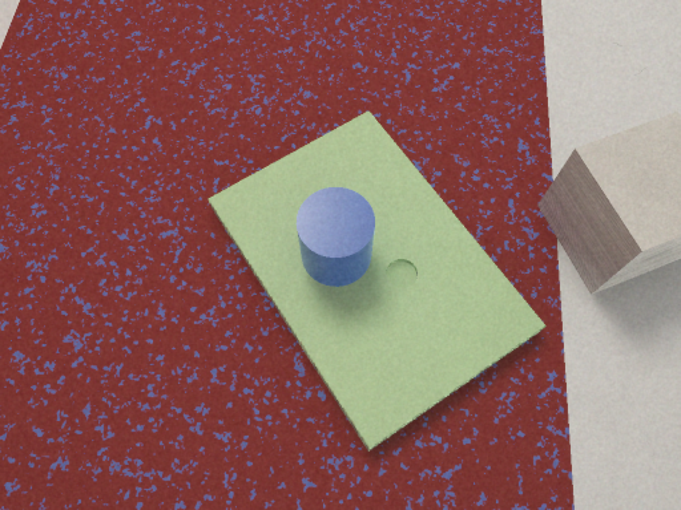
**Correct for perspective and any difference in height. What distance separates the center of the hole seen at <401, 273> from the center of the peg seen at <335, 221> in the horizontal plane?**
~3.4cm

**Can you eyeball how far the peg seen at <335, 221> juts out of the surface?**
~3.6cm

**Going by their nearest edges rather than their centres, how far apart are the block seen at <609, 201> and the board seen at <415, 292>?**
~3.5cm

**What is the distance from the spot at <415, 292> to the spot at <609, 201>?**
~9.6cm

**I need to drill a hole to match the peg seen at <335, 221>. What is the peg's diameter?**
~3.5cm

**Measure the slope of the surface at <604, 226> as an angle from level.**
~90 deg

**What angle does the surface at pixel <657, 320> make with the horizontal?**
~0 deg

